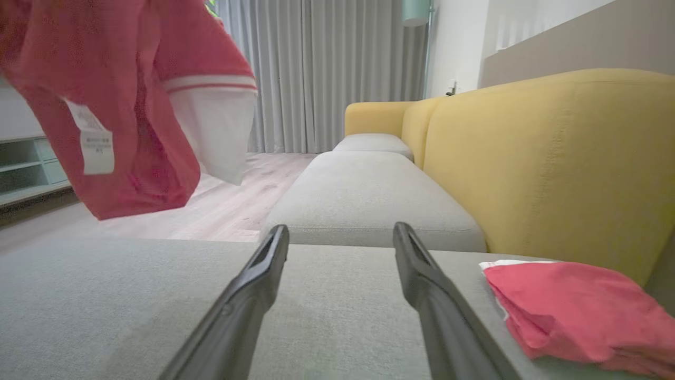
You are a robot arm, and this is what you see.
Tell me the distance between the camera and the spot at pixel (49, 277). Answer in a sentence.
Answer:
The spot at pixel (49, 277) lies at roughly 0.35 m from the camera.
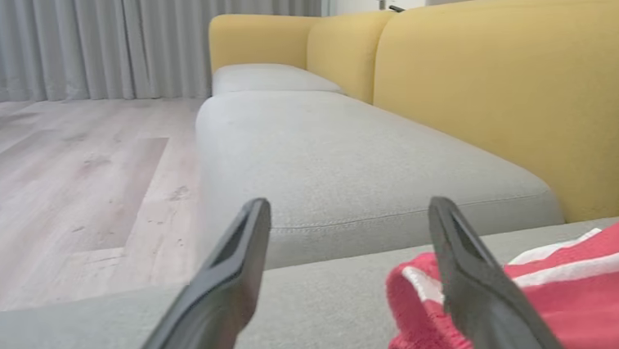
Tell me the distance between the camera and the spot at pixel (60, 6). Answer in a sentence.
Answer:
The spot at pixel (60, 6) lies at roughly 3.08 m from the camera.
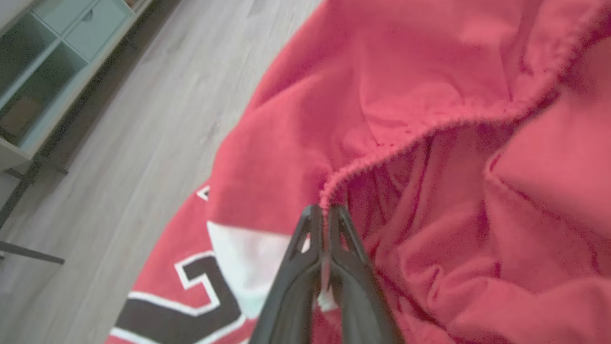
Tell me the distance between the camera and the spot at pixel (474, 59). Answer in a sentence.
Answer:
The spot at pixel (474, 59) lies at roughly 0.13 m from the camera.
